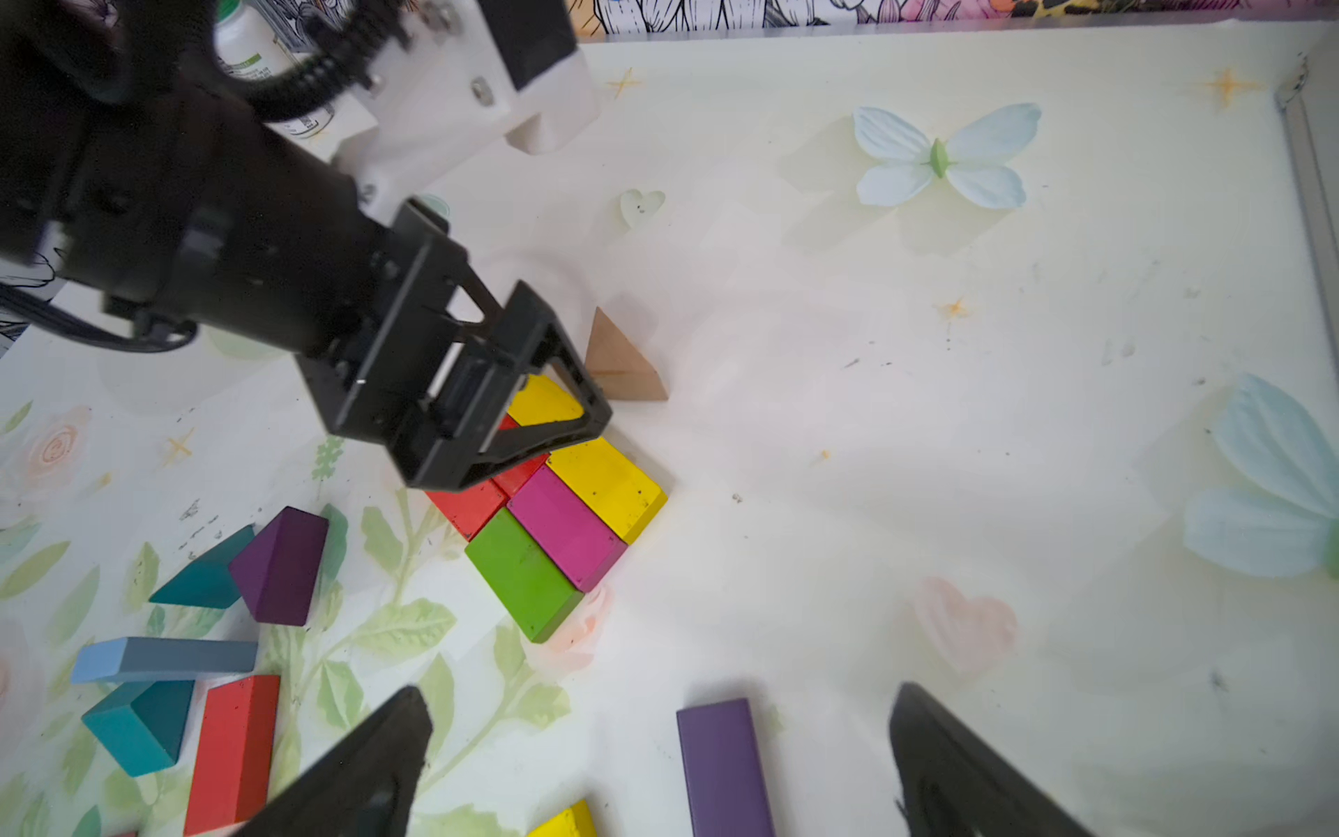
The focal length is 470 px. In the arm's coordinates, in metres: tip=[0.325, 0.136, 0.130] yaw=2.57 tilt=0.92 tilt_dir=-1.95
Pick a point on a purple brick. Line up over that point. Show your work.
Purple brick: at (724, 768)
Going straight down, the gripper lands at: (727, 686)
Offset right in the image ≈ -0.001 m
Offset up in the image ≈ -0.027 m
Image right, in the arm's axes = (cos(yaw), sin(yaw)) = (cos(2.57), sin(2.57)) = (-0.841, 0.541)
Image up, in the arm's axes = (-sin(yaw), cos(yaw)) = (-0.541, -0.841)
Move = offset right × image right + offset up × image up = -0.001 × (-0.841, 0.541) + (-0.027) × (-0.541, -0.841) = (0.015, 0.022) m
New position = tip + move = (0.325, 0.136) + (0.015, 0.022) = (0.340, 0.158) m
Distance to move = √(0.015² + 0.022²) = 0.027 m
Lined up before moving (within 0.02 m)? 0.027 ≥ 0.02, so no
